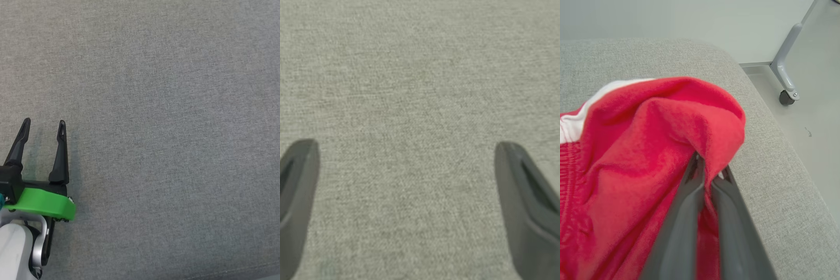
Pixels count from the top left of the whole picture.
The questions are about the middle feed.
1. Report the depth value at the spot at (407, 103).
19.0 cm
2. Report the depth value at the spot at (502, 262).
13.9 cm
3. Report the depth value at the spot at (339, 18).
24.6 cm
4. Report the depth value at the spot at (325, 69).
20.2 cm
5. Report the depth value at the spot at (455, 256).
13.9 cm
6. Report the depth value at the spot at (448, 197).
15.4 cm
